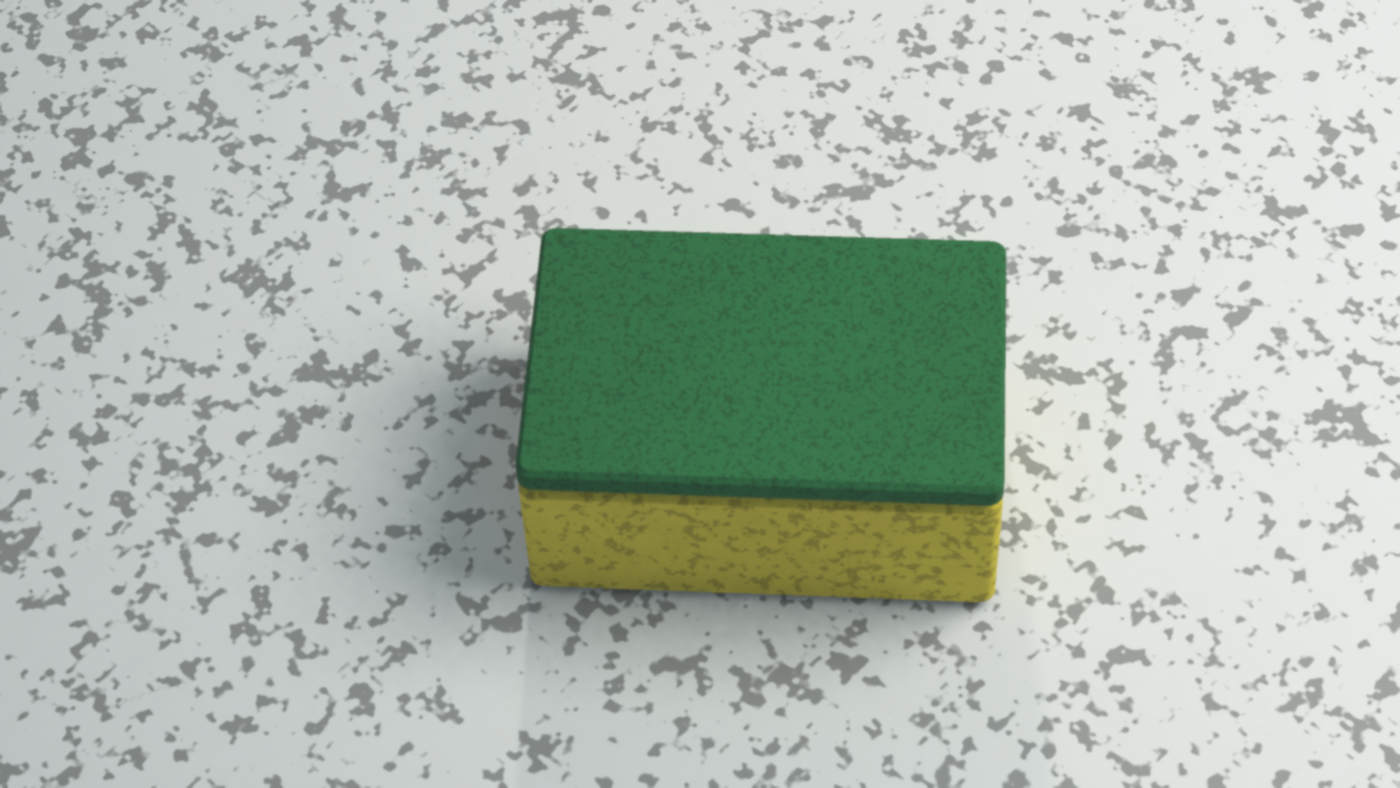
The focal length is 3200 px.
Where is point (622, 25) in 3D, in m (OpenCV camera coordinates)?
(-0.017, -0.080, 0.690)

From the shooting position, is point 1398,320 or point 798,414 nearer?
point 798,414

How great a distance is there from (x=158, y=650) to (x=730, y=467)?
0.382 feet

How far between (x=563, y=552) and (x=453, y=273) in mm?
82

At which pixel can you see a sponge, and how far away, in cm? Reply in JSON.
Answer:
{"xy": [765, 414], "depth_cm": 58.1}

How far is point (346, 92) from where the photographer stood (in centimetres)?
68.1

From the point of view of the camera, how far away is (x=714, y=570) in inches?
23.54

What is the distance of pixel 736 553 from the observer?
0.593 m

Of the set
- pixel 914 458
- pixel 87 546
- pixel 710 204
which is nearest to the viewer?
pixel 914 458

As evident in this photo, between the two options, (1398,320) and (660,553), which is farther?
(1398,320)

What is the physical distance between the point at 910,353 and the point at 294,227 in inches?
5.70

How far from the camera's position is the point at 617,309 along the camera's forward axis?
23.47 inches

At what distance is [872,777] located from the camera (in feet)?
1.912

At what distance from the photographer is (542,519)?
587 millimetres

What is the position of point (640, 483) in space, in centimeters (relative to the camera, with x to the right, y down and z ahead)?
(-1.1, 1.6, 57.5)

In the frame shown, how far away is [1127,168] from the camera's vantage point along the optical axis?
26.12 inches

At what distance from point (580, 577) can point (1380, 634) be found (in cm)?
15.0

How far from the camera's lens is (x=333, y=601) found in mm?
608
